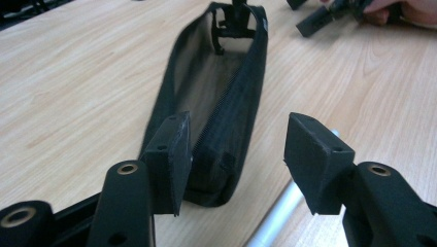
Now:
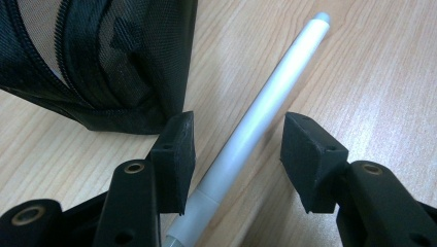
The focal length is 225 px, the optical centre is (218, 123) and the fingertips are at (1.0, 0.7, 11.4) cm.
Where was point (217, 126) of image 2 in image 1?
[264, 196]
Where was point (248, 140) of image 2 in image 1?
[288, 209]
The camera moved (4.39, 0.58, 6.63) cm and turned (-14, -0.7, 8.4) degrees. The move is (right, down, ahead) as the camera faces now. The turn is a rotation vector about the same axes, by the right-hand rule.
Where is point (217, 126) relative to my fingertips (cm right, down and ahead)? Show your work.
In image 1: (264, 196)
Lens distortion: small
With the camera's turn undone = (264, 196) rotated by (14, 0.7, -8.4) degrees = (271, 132)
Disparity in x = 271 - 217 = 54 px
Pixels from centre = 271 - 218 = 53 px
Depth = (focal length * move right - pixels from centre * move ahead) / disparity = (225 * 4.39 - 53 * 6.63) / 54 = (987.75 - 351.39) / 54 = 636.36 / 54 = 11.8 cm
Right of the camera = (x - centre x) * depth / focal length = (217 - 218) * 11.8 / 225 = -0.1 cm
Down from the camera = (y - centre y) * depth / focal length = (126 - 123) * 11.8 / 225 = 0.2 cm
Offset = (right, down, depth) - fingertips = (-0.1, 0.2, 11.8) - (1.0, 0.7, 11.4) = (-1.1, -0.5, 0.4) cm
Between the fingers? maybe
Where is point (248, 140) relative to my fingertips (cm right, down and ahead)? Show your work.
In image 1: (288, 209)
Lens distortion: small
With the camera's turn undone = (288, 209) rotated by (14, 0.7, -8.4) degrees = (294, 140)
Disparity in x = 294 - 248 = 46 px
Pixels from centre = 294 - 218 = 76 px
Depth = (focal length * move right - pixels from centre * move ahead) / disparity = (225 * 4.39 - 76 * 6.63) / 46 = (987.75 - 503.88) / 46 = 483.87 / 46 = 10.5 cm
Right of the camera = (x - centre x) * depth / focal length = (248 - 218) * 10.5 / 225 = 1.4 cm
Down from the camera = (y - centre y) * depth / focal length = (140 - 123) * 10.5 / 225 = 0.8 cm
Offset = (right, down, depth) - fingertips = (1.4, 0.8, 10.5) - (1.0, 0.7, 11.4) = (0.4, 0.1, -0.9) cm
Between the fingers? yes
